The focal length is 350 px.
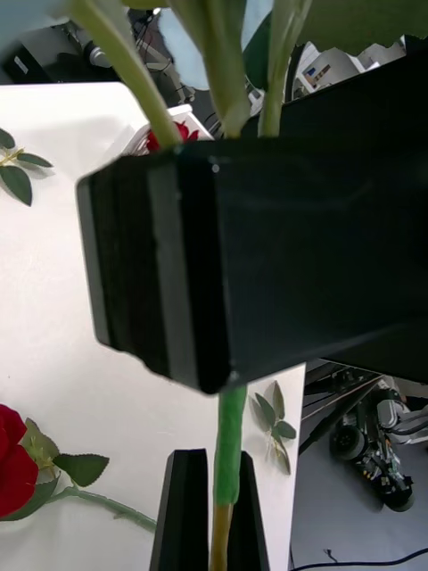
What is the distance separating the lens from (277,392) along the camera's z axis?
0.61 meters

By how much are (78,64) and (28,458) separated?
2205mm

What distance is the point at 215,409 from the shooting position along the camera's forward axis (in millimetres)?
490

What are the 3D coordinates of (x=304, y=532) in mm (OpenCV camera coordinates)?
(414, 1105, 1549)

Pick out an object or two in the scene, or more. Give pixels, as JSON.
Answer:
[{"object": "red bloom", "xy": [184, 131]}]

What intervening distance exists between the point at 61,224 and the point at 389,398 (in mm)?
2382

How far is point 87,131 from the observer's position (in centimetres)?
62.1

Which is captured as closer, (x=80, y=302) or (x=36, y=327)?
(x=36, y=327)

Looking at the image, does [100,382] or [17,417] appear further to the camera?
[100,382]

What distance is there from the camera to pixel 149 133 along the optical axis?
1.842ft

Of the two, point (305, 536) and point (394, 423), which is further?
point (394, 423)

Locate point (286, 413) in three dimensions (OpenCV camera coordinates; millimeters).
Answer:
(130, 223, 606)

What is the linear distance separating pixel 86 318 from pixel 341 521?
1.95 m

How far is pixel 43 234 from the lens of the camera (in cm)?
43.6

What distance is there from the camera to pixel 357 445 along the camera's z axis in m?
1.96

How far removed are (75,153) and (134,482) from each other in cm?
48.6

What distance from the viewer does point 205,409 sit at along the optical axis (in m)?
0.48

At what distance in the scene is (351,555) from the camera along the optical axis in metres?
1.68
